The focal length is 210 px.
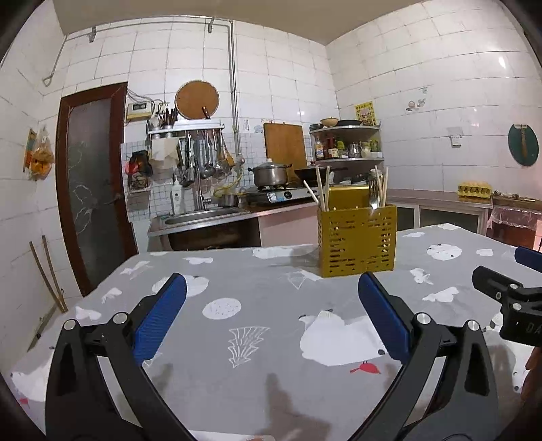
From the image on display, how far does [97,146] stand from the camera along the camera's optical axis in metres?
1.111

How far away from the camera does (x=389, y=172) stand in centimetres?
186.1

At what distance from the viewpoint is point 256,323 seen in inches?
10.31

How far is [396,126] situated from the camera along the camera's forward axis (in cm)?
165.9

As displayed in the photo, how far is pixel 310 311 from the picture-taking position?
0.281m

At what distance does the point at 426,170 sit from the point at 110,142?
2.654 metres

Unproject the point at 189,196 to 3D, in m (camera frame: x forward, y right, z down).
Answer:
(1.518, -0.621, -0.152)

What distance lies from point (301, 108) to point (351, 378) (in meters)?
2.243

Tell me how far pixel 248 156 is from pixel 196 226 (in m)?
0.929

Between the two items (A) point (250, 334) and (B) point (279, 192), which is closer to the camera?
(A) point (250, 334)

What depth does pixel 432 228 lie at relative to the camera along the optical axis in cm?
53.3

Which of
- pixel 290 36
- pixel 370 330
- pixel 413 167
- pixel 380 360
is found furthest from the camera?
pixel 290 36

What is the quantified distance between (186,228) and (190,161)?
63.8 centimetres

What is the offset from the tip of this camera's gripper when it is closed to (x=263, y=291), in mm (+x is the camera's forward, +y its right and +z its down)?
(220, -13, 96)

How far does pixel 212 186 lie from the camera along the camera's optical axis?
61.90 inches

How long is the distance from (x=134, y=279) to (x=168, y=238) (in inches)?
29.54

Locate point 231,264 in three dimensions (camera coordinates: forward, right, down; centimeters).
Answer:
(46.8, -9.2, 11.2)

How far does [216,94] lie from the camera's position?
150.4 cm

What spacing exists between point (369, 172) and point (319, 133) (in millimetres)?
664

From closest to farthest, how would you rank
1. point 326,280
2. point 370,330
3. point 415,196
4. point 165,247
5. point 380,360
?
point 380,360
point 370,330
point 326,280
point 165,247
point 415,196

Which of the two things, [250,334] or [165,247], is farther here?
[165,247]

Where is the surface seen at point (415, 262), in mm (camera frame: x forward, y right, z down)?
(361, 308, 99)

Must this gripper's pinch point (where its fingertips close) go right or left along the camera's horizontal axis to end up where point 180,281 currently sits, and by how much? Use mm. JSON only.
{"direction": "left", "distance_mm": 48}

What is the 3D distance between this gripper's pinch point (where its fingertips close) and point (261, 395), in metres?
0.136

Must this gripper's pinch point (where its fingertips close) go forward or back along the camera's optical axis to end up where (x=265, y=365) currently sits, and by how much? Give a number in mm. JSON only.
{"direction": "forward", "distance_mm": 55}

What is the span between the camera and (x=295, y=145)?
76.26 inches
